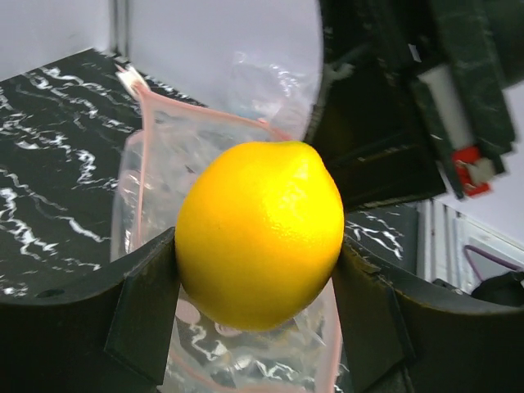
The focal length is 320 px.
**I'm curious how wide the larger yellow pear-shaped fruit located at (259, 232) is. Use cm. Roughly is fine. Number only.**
6

